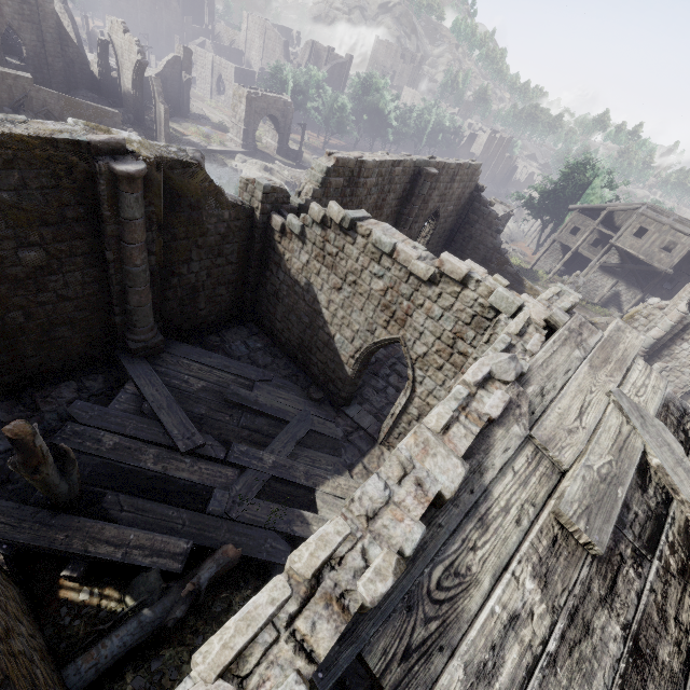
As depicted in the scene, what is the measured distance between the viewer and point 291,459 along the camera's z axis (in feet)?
34.7

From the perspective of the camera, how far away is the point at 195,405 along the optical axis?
34.9ft

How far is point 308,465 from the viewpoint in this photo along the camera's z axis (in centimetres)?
1066

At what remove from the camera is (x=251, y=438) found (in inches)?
417

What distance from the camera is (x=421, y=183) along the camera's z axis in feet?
59.9

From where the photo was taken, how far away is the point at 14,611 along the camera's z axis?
16.5 ft

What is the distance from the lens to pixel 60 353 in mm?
10039

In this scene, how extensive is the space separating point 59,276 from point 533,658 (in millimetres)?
11552

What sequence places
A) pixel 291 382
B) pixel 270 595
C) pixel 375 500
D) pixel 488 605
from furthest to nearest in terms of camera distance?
pixel 291 382 → pixel 488 605 → pixel 375 500 → pixel 270 595

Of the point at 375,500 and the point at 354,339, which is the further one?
the point at 354,339

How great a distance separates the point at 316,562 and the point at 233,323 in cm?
1272

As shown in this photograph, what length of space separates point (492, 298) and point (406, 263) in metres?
2.38

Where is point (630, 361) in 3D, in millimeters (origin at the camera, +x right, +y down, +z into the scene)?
(5479, 321, 6629)

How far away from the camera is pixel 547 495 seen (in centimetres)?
458

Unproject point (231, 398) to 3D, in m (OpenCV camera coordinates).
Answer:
(-3.66, 1.72, 11.11)

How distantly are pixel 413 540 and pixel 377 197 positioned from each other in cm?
1625

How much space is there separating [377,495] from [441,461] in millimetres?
944

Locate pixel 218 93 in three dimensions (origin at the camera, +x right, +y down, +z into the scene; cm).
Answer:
(-2072, -4118, 5644)

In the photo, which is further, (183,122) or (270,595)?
(183,122)

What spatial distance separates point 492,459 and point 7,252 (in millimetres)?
10433

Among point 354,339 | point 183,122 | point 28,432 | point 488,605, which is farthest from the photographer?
point 183,122

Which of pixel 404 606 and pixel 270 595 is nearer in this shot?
pixel 270 595

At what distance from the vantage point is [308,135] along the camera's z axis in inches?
2510
